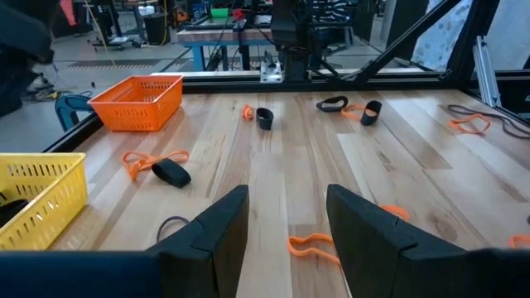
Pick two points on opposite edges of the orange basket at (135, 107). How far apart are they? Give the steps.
True size ≈ 15.3 cm
Edge pixels: (89, 104), (180, 103)
Apparent size = √((180 − 89)² + (104 − 103)²) = 91 px
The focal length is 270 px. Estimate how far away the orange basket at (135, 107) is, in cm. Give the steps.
Distance = focal length × true size ÷ apparent size = 270 × 15.3 ÷ 91 = 45.4 cm
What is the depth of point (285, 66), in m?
0.60
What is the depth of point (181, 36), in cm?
156.5
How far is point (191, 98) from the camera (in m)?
0.59
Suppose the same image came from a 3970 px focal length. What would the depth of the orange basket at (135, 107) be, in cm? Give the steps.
Distance = focal length × true size ÷ apparent size = 3970 × 15.3 ÷ 91 = 667.5 cm
